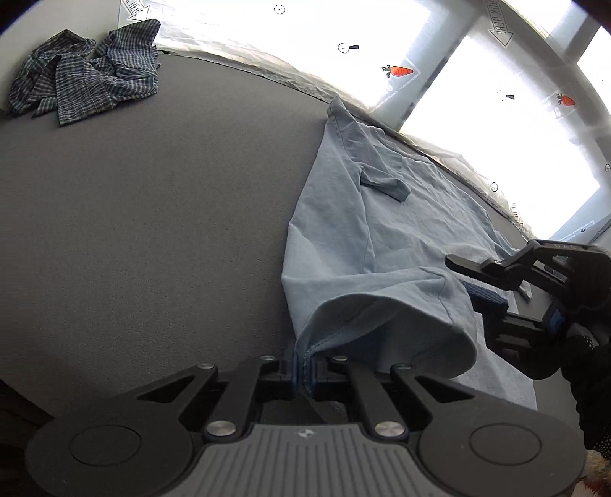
> From the surface at (425, 233), how far is the surface at (383, 142)?
27.5 cm
> Roughly how far is the surface at (168, 217) from the surface at (472, 287) in the actual scene?
27.3 cm
> is the camera less than 18 cm away from the dark grey desk @ (172, 229)
Reply YES or NO.
NO
